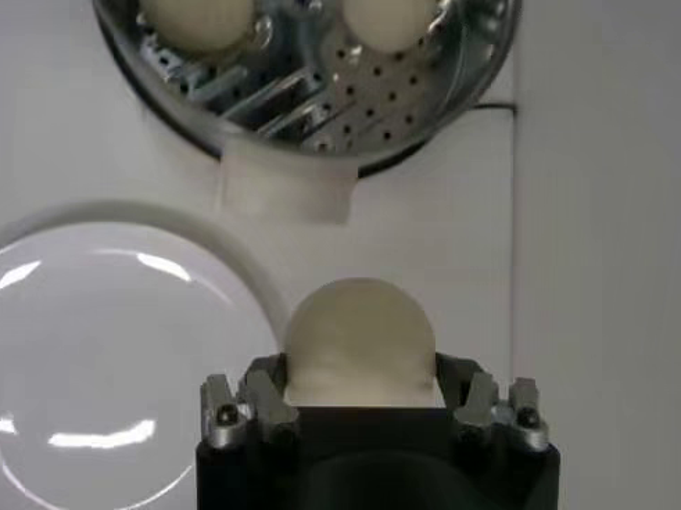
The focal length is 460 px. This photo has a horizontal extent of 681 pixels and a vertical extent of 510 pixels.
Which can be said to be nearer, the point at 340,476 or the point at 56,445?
the point at 340,476

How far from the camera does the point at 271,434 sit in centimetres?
14.3

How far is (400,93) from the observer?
363 millimetres

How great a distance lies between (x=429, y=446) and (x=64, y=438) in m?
0.393

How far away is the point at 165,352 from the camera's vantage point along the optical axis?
0.433 metres

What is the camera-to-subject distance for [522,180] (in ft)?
1.794

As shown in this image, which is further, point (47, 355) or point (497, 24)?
point (47, 355)

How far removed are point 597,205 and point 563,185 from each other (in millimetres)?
54

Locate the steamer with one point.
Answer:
(447, 97)

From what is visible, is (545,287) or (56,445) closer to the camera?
(56,445)

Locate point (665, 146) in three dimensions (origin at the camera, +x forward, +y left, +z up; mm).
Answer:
(369, -266, 89)

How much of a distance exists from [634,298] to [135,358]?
1.476 feet

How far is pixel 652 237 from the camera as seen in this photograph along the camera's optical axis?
37.2 centimetres

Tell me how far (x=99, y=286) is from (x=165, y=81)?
0.213m

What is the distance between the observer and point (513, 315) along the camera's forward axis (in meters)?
0.535

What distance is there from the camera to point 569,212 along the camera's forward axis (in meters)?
0.466

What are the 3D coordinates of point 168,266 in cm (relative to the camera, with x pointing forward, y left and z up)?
(43.1, 16.4, -1.1)

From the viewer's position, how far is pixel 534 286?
0.510 m
